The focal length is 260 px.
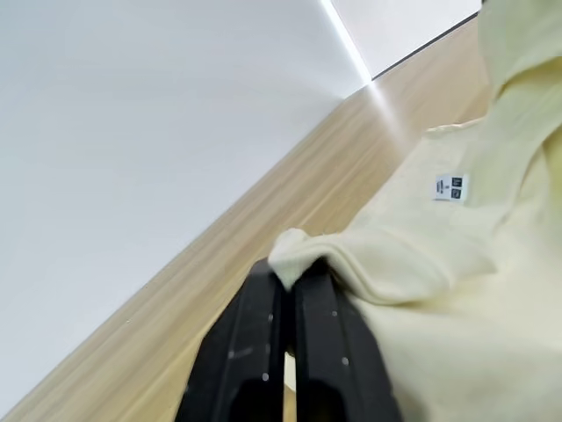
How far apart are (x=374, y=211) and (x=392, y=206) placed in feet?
0.062

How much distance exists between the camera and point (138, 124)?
53.5cm

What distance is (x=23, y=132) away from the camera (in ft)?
1.485

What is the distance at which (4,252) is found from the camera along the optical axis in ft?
1.467

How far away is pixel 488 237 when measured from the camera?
0.547 feet

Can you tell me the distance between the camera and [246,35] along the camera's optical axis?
644mm

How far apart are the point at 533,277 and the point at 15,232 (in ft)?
2.221

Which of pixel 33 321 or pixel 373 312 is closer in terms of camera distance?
pixel 373 312

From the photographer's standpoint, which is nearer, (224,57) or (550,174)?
(550,174)

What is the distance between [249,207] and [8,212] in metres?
0.416

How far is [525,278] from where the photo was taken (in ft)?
0.474

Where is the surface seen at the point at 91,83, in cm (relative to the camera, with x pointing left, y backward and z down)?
(36.2, -49.5, -27.2)

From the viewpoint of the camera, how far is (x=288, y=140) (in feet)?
2.349

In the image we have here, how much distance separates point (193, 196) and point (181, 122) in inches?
6.27

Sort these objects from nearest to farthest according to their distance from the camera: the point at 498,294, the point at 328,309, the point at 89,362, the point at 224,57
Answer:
the point at 328,309
the point at 498,294
the point at 89,362
the point at 224,57

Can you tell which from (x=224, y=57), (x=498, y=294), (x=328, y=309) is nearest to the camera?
(x=328, y=309)

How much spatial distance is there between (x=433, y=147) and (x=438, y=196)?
0.362 ft

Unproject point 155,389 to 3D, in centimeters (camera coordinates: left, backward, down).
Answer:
(13.7, -28.1, 16.8)

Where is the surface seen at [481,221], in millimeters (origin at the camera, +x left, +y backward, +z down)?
(-131, -179, -6)

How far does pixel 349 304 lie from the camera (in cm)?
6.7

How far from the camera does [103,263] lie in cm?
51.9

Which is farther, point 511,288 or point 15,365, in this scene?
point 15,365

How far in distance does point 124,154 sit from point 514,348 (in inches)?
24.37
